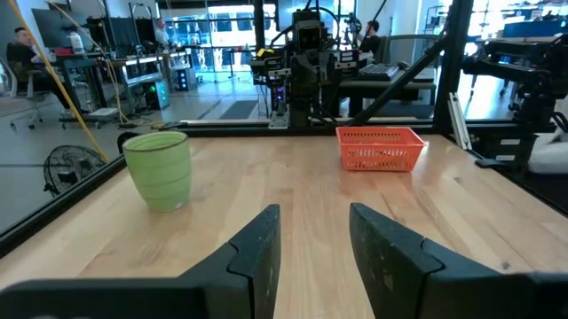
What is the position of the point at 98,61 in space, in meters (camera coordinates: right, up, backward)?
(-2.446, 1.314, -3.698)

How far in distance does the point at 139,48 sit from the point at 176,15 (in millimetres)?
737

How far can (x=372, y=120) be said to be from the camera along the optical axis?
2.627 feet

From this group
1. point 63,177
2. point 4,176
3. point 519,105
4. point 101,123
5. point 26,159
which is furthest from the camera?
point 101,123

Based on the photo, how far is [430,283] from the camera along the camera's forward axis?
0.186 feet

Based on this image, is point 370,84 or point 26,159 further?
point 26,159

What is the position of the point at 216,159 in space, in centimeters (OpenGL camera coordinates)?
(-14.9, 0.7, -61.8)

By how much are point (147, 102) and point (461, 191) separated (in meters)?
4.646

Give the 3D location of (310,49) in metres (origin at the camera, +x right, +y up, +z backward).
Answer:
(0.046, 0.221, -0.557)

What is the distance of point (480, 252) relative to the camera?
328 mm

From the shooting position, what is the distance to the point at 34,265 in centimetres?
32.9

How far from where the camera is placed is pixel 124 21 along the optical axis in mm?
3854

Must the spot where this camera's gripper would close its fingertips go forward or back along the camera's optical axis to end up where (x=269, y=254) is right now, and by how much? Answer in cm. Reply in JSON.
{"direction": "back", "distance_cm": 3.3}

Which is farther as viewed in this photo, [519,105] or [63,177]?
[63,177]

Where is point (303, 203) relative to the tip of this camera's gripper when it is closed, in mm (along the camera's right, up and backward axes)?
(16, -43, -331)

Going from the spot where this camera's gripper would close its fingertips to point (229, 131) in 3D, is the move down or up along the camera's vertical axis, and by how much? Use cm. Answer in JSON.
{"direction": "up", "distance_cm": 10.0}

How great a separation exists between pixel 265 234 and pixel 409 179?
47.7 cm

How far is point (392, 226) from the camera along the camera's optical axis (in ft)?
0.272

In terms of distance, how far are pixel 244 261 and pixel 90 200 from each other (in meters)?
0.509

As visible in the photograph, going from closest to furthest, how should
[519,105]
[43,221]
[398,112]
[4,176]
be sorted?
[43,221] < [519,105] < [398,112] < [4,176]

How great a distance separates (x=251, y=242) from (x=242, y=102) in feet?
13.898

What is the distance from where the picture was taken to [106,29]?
12.111 feet

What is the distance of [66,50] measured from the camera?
3.587m

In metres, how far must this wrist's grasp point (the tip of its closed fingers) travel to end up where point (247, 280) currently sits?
0.056

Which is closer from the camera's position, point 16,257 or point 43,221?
point 16,257

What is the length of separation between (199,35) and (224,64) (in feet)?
1.783

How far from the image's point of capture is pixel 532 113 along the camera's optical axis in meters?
0.712
